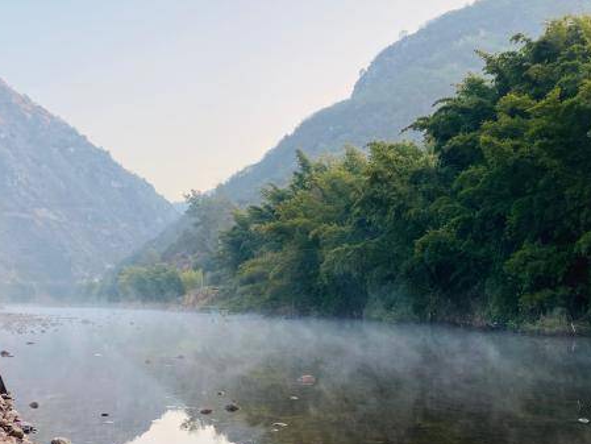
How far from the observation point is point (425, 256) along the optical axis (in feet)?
121

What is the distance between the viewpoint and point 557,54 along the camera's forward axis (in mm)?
33478

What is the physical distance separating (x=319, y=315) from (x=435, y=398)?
146 feet

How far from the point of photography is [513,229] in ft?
103

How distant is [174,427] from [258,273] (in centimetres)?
5587

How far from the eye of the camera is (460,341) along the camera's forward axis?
30.1 metres

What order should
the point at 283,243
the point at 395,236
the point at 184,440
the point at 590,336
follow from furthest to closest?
the point at 283,243 → the point at 395,236 → the point at 590,336 → the point at 184,440

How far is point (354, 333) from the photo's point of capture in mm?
38168

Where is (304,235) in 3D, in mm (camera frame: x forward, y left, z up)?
(55320, -702, -1056)

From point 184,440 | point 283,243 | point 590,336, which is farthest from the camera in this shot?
point 283,243

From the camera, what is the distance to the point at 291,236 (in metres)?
59.9

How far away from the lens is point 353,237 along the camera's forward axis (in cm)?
4752

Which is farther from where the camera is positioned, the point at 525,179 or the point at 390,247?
the point at 390,247

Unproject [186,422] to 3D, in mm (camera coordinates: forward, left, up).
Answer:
(12804, 1987, -3642)

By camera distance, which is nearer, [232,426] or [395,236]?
[232,426]

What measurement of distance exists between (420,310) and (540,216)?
1425 cm

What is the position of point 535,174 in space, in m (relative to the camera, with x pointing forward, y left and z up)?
(30.01, -9.89, 1.92)

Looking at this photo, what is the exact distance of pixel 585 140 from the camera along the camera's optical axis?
2775 centimetres

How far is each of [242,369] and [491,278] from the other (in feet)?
55.9

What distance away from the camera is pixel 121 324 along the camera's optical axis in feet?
191

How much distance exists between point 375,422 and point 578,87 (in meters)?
20.1

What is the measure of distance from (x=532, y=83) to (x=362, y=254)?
14.8 m

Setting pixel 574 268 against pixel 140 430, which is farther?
pixel 574 268
